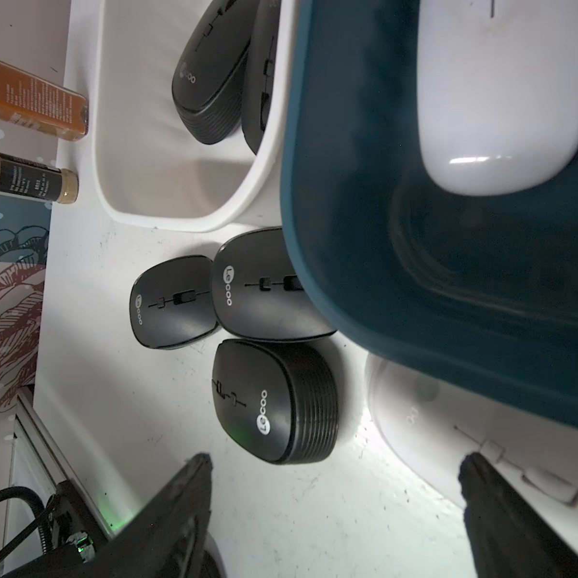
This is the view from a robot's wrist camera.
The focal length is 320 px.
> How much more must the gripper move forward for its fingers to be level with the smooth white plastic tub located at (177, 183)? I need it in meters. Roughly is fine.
~0.17 meters.
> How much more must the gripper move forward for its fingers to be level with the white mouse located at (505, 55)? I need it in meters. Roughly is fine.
~0.07 meters.
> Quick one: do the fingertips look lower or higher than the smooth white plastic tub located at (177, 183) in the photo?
Lower.
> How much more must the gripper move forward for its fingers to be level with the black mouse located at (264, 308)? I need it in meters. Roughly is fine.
~0.08 meters.
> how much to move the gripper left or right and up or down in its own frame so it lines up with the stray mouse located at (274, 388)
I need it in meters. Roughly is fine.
0.03 meters to the left, then 0.03 meters down.
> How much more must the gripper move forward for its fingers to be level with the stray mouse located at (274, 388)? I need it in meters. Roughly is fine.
~0.06 meters.
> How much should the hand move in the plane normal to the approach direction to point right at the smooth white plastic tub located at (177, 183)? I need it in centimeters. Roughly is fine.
11 centimeters to the left, then 5 centimeters up.
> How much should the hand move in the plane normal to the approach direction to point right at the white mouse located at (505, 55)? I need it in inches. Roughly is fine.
2 inches to the right, then 4 inches up.
